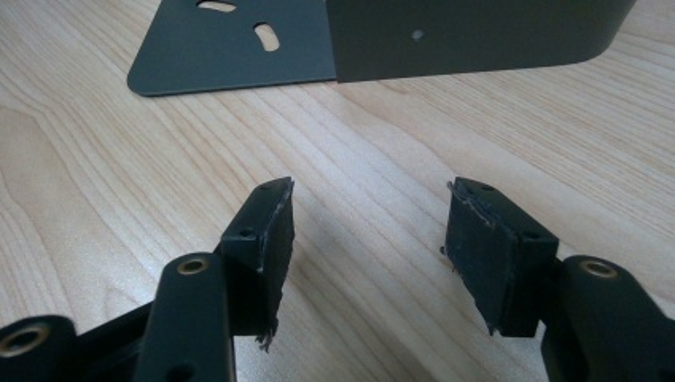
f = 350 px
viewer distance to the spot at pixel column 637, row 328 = 5 cm
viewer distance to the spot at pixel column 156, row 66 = 17 cm
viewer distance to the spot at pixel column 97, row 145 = 15 cm
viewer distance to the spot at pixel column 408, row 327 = 10 cm
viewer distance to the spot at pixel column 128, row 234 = 12 cm
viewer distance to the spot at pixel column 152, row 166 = 14 cm
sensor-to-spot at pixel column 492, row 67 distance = 14 cm
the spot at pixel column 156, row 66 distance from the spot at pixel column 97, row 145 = 5 cm
